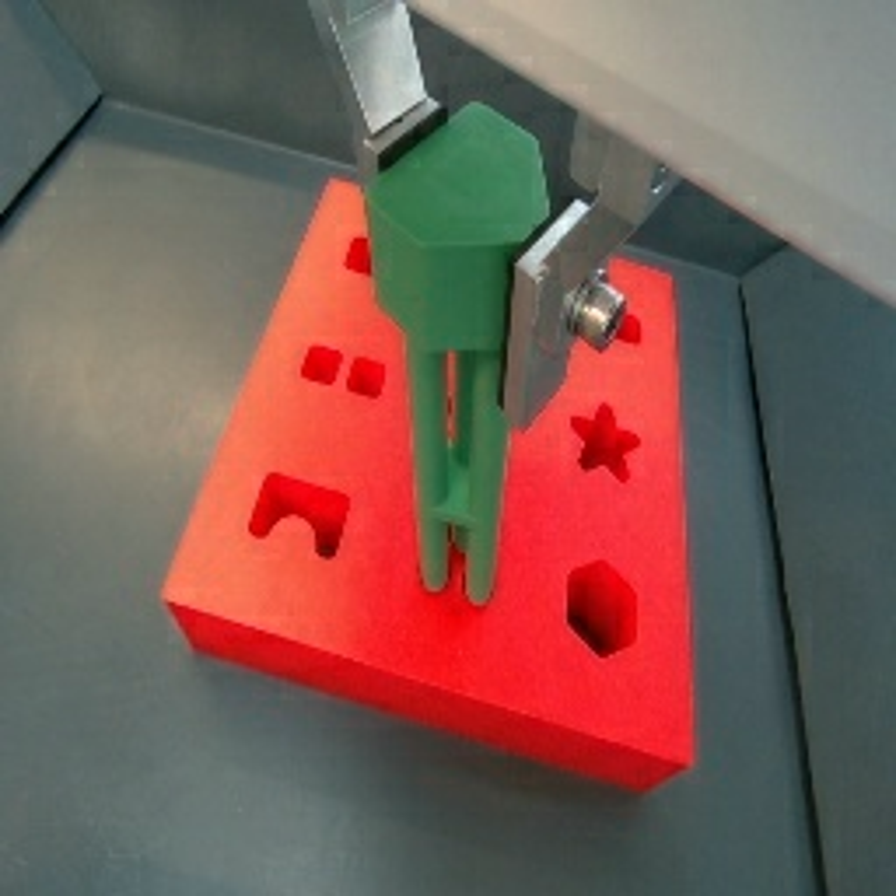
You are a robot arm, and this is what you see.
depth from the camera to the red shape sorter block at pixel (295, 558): 9.6in
